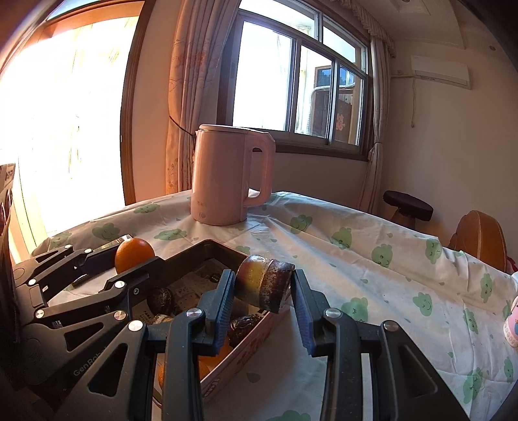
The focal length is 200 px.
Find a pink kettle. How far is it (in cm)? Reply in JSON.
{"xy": [220, 199], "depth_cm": 41.5}
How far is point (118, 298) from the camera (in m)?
0.09
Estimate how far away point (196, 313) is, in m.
0.07
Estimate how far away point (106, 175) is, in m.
0.80
